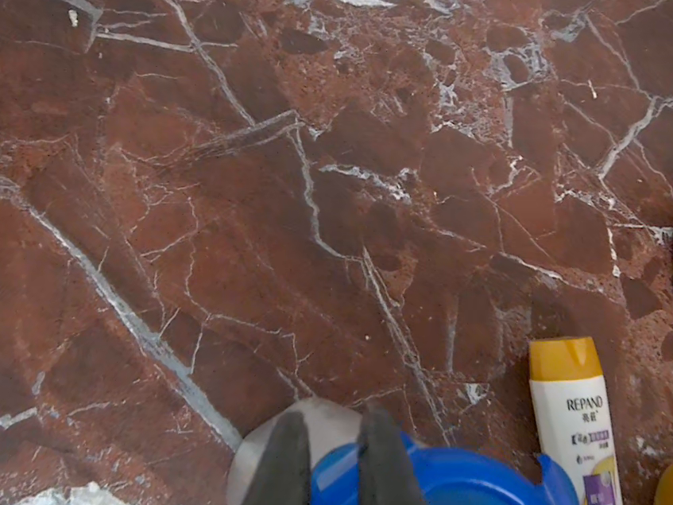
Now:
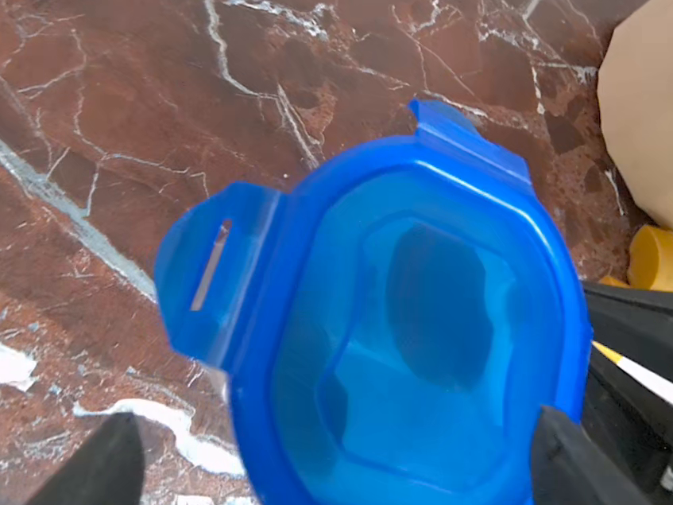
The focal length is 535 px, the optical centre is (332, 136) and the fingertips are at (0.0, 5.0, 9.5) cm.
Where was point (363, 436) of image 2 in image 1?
out of view
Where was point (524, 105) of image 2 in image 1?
[599, 267]
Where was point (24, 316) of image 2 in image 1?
[132, 469]
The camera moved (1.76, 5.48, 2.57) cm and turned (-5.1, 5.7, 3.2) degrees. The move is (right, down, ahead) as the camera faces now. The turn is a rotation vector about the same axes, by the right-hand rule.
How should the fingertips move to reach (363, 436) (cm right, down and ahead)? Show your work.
In image 1: out of view, so can't triangulate
Estimated depth ≈ 11.2 cm
Right of the camera ≈ 0.7 cm
Down from the camera ≈ 5.9 cm
Offset = (right, down, depth) - fingertips = (0.7, 5.9, 11.2) - (0.0, 5.0, 9.5) = (0.7, 0.9, 1.7) cm
Between the fingers? maybe
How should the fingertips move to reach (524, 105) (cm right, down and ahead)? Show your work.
In image 1: (599, 267)
Lens distortion: small, but non-square pixels can throw off triangulation
Estimated depth ≈ 32.5 cm
Right of the camera = (x - centre x) * depth / focal length = (524 - 332) * 32.5 / 535 = 11.7 cm
Down from the camera = (y - centre y) * depth / focal length = (105 - 136) * 32.5 / 535 = -1.9 cm
Offset = (right, down, depth) - fingertips = (11.7, -1.9, 32.5) - (0.0, 5.0, 9.5) = (11.7, -6.9, 23.0) cm
Between the fingers? no
